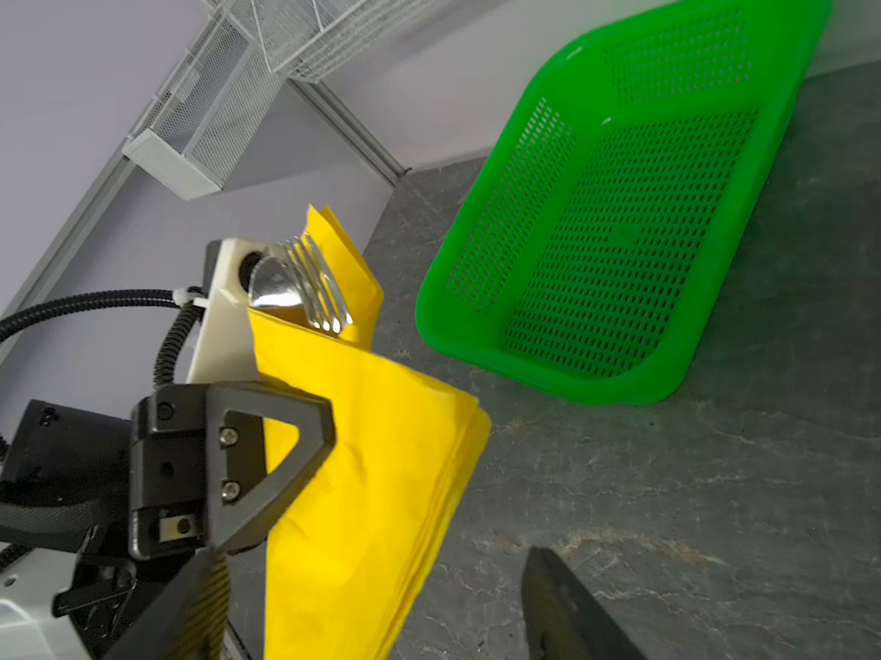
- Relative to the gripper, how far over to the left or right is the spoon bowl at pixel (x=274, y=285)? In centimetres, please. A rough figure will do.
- Left 4 centimetres
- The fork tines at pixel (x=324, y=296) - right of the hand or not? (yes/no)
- No
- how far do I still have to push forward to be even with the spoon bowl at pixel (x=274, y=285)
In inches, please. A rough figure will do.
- 5 inches
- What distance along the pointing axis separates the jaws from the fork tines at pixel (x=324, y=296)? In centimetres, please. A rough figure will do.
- 11 centimetres
